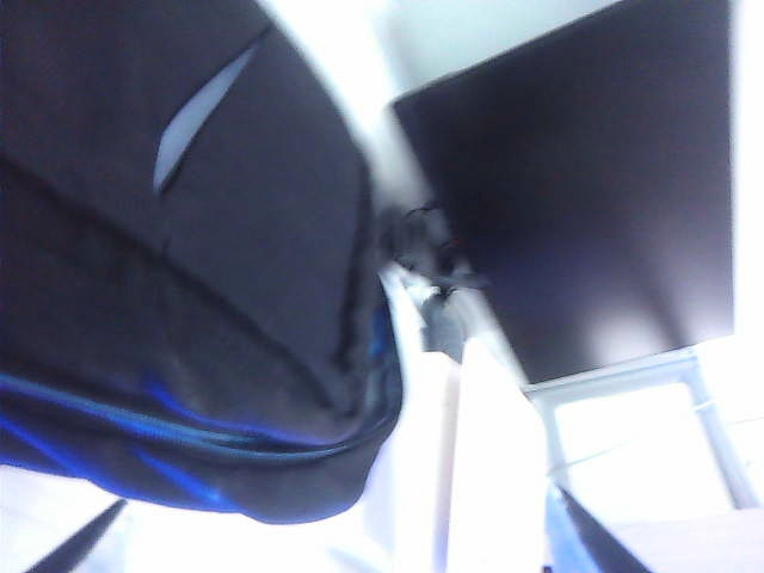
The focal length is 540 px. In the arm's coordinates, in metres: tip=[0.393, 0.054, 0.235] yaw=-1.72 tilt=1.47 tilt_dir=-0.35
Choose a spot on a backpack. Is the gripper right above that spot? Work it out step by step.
Backpack: at (199, 361)
Where the gripper would land: (30, 571)
Offset right in the picture: about 0.020 m
Offset up in the picture: about 0.074 m
Picture right, in the arm's axes = (cos(yaw), sin(yaw)) = (cos(-1.72), sin(-1.72)) = (-0.149, -0.989)
Picture up, in the arm's axes = (-sin(yaw), cos(yaw)) = (0.989, -0.149)
Move = offset right * picture right + offset up * picture up = 0.020 * (-0.149, -0.989) + 0.074 * (0.989, -0.149) = (0.070, -0.031) m
New position = tip + move = (0.393, 0.054) + (0.070, -0.031) = (0.463, 0.023) m
Length of the move = sqrt(0.070^2 + (-0.031)^2) = 0.077 m
Lined up (within 0.02 m)? 0.077 >= 0.02, so no
